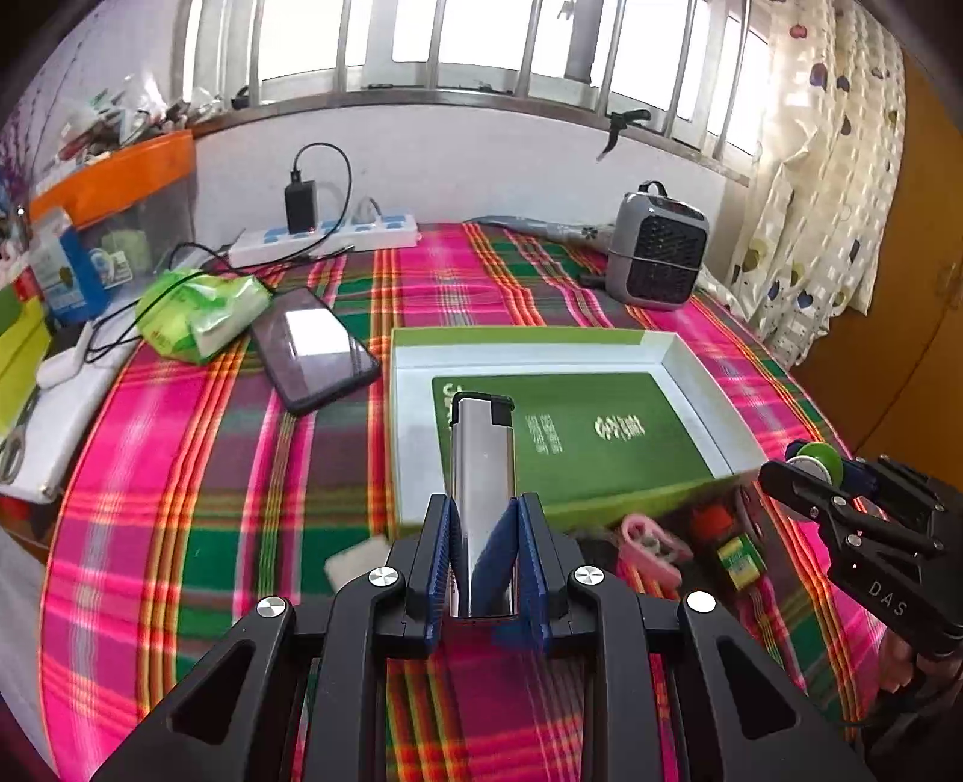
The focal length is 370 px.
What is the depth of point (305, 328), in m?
0.28
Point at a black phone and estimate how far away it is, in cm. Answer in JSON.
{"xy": [312, 360], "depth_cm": 25.5}
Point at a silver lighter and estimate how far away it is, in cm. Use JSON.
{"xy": [483, 588], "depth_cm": 10.3}
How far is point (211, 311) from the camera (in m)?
0.23
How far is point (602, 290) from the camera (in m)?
0.41
